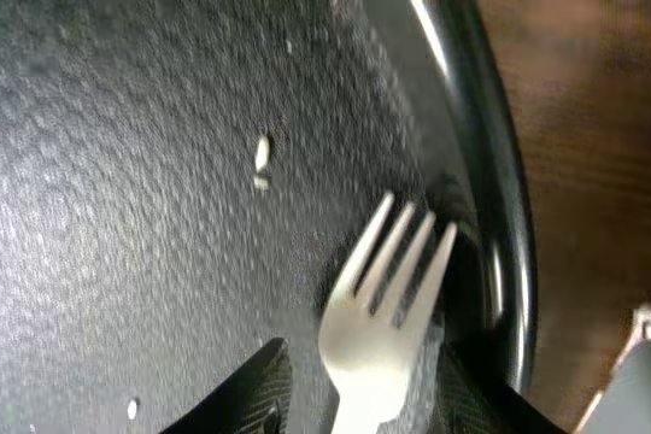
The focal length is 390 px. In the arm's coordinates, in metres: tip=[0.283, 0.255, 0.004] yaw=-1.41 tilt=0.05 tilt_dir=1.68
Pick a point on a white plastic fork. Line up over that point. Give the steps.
White plastic fork: pixel (374, 326)
Spot straight below the gripper: (363, 360)
Error right in the picture ~ 0.003 m
Error up in the picture ~ 0.010 m
Picture right, in the arm's axes = (cos(yaw), sin(yaw)) = (cos(-1.41), sin(-1.41)) = (0.160, -0.987)
Picture up, in the arm's axes = (-sin(yaw), cos(yaw)) = (0.987, 0.160)
Move = error right * picture right + error up * picture up = 0.003 * (0.160, -0.987) + 0.010 * (0.987, 0.160) = (0.010, -0.001) m
Goal = tip + move = (0.283, 0.255) + (0.010, -0.001) = (0.293, 0.254) m
Distance to move = sqrt(0.010**2 + (-0.001)**2) = 0.010 m
Lined up already (within 0.02 m)? 0.010 < 0.02, so yes
